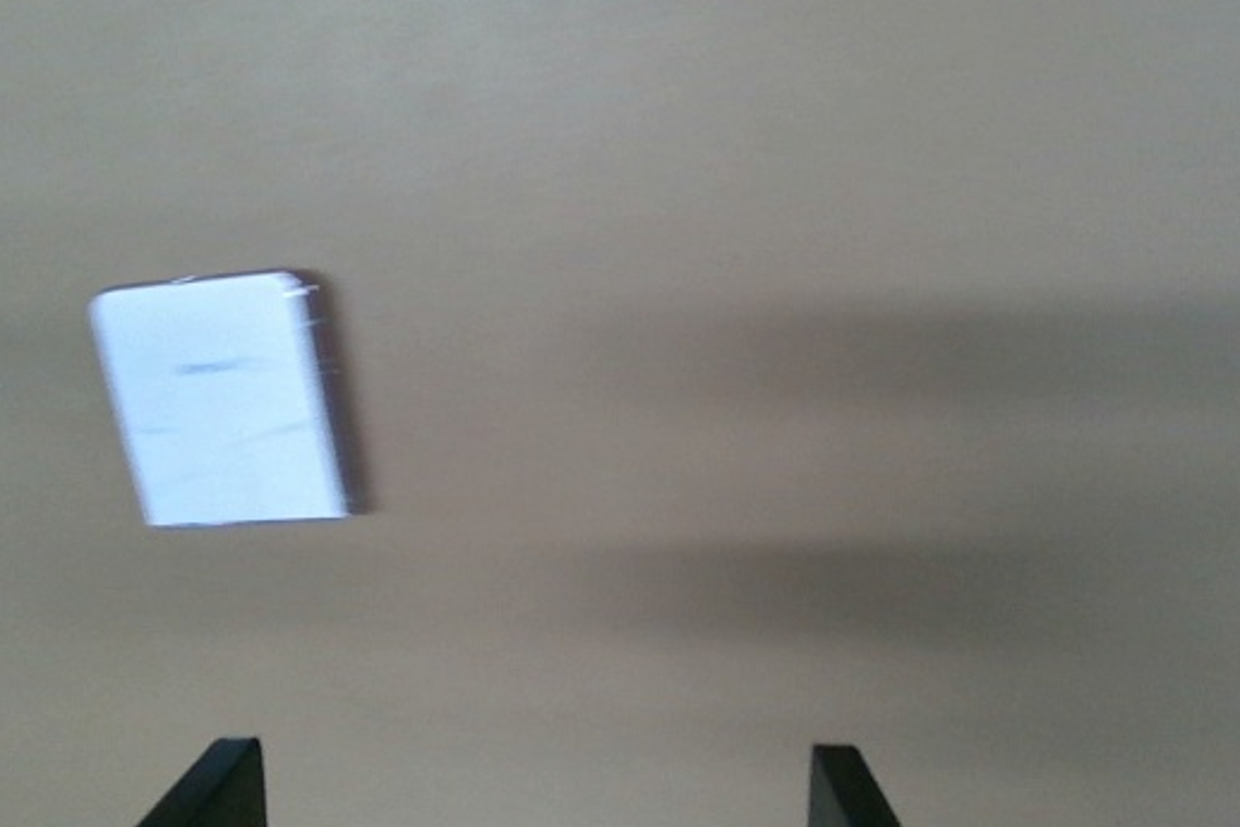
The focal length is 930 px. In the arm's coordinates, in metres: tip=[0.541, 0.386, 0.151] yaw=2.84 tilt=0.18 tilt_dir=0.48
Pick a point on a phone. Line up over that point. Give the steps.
Phone: at (224, 399)
Going straight down, the gripper lands at: (630, 497)
Offset right in the image ≈ -0.131 m
Offset up in the image ≈ 0.036 m
Image right, in the arm's axes = (cos(yaw), sin(yaw)) = (cos(2.84), sin(2.84)) = (-0.955, 0.297)
Image up, in the arm's axes = (-sin(yaw), cos(yaw)) = (-0.297, -0.955)
Move = offset right × image right + offset up × image up = -0.131 × (-0.955, 0.297) + 0.036 × (-0.297, -0.955) = (0.114, -0.073) m
New position = tip + move = (0.541, 0.386) + (0.114, -0.073) = (0.655, 0.313) m
Length of the move = √(0.114² + (-0.073)²) = 0.135 m
Lined up before the move (within 0.02 m)? 0.135 ≥ 0.02, so no
